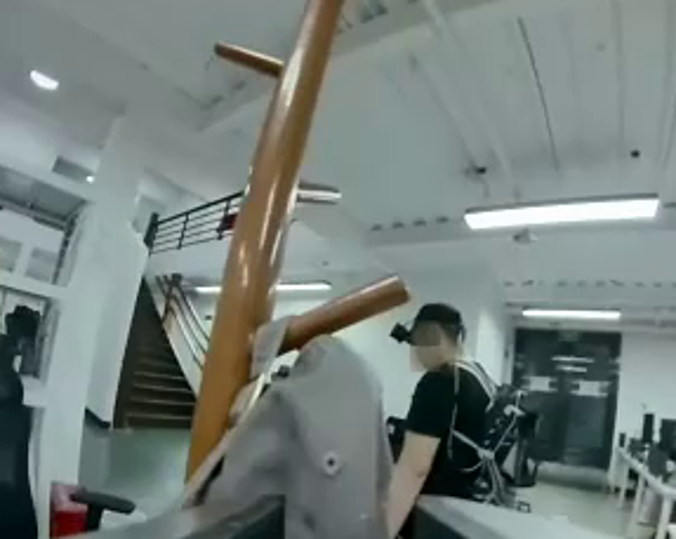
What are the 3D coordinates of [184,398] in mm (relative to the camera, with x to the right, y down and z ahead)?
(-2118, 1735, 4450)

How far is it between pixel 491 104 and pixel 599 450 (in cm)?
461.3

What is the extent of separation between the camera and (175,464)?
2.847 meters

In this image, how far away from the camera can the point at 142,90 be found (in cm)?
192.9

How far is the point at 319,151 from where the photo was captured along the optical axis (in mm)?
2602

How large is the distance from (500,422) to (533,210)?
4.865 ft

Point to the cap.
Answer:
(323, 469)

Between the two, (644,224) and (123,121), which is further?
(644,224)

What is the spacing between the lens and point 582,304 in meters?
3.755

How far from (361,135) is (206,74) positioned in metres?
1.042

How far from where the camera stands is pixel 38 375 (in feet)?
4.728

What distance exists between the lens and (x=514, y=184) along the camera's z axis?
210.0 cm

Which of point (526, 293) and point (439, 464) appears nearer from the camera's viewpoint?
point (439, 464)

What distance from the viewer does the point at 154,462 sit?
2.769m

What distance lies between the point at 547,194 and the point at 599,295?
2144 millimetres

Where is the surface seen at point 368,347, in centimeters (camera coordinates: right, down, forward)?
(41.2, 104.2, 467.7)

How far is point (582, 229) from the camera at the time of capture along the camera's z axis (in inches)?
101.89
